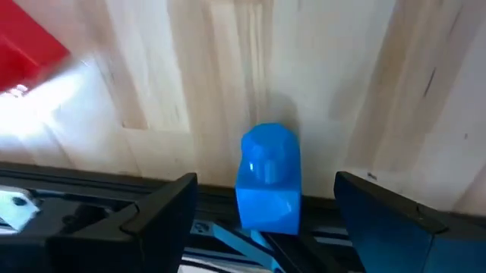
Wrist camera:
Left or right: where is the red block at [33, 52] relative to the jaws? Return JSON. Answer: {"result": "left"}
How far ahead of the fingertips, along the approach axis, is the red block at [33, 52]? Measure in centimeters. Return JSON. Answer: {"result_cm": 1.9}
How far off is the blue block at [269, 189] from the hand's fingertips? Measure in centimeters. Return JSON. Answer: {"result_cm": 0.8}
